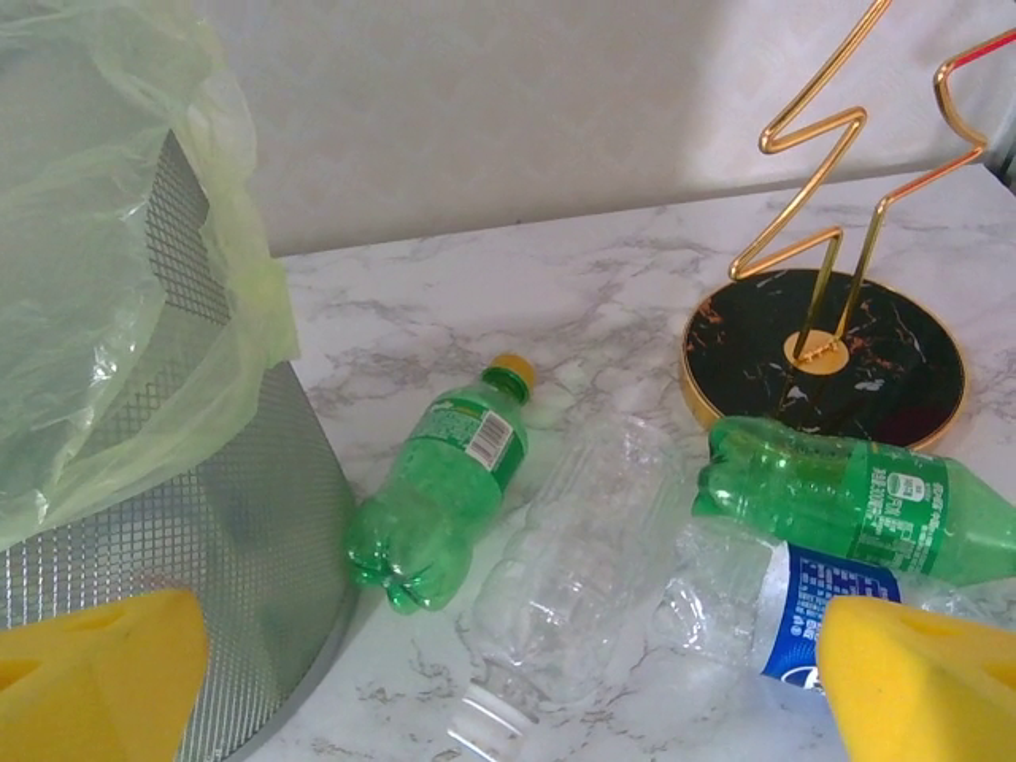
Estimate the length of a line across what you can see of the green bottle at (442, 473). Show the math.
Real size ≈ 6.0 cm
Edge pixels: (401, 446), (498, 510)
Size in the image = √((498 − 401)² + (510 − 446)²) = 116 px
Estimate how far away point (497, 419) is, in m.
0.33
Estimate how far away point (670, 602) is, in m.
0.27
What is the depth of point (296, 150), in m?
0.48
